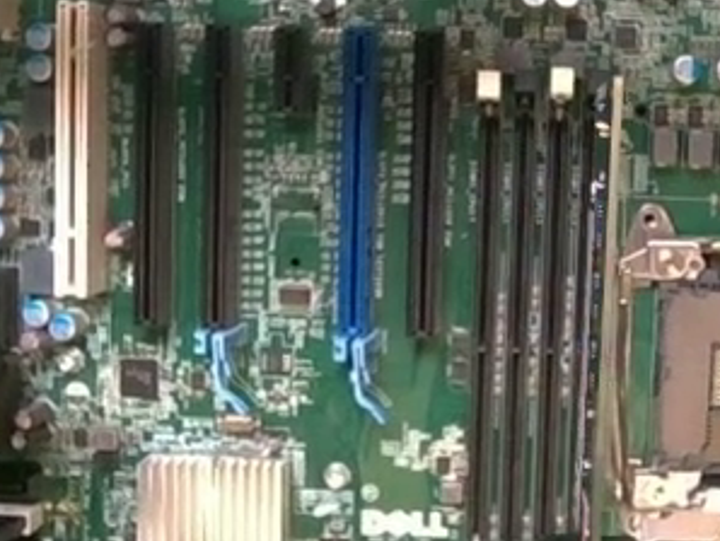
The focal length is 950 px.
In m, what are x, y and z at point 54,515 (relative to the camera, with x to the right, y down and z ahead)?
(-0.093, 0.076, 0.319)

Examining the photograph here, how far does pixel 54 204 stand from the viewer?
1.003ft

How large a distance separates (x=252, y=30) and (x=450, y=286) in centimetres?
9.7

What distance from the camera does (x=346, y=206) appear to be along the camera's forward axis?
0.931ft

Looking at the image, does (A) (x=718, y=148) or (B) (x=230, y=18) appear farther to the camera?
(B) (x=230, y=18)

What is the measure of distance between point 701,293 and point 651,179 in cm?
3.8

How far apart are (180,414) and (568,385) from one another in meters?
0.120

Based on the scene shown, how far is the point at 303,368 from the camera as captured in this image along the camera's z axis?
11.83 inches

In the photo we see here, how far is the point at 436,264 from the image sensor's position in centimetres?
28.6

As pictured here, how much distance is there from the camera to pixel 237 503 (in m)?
0.301

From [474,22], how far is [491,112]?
29 mm

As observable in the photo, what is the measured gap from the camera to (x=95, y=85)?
28.9cm

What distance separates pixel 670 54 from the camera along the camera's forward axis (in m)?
0.270

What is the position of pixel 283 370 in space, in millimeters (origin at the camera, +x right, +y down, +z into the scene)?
(-22, 30, 301)

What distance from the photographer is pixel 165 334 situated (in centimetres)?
30.6

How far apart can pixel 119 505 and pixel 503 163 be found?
16.1 cm

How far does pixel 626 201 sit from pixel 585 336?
0.043 meters

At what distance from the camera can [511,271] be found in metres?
0.284

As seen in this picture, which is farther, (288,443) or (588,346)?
(288,443)

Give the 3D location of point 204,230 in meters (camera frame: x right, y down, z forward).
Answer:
(-0.045, -0.012, 0.294)
